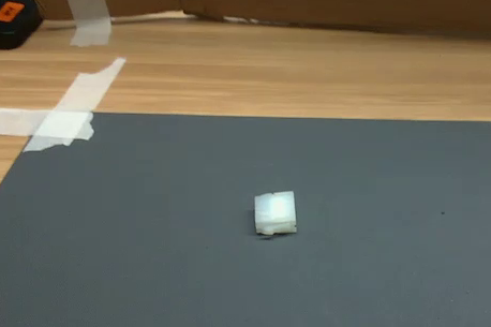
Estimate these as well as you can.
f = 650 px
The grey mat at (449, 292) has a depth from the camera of 36.1 cm.
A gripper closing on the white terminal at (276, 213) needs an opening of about 2.4 cm.
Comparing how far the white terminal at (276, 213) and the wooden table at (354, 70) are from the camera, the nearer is the white terminal.
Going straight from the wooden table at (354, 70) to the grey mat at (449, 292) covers 23.6 cm.
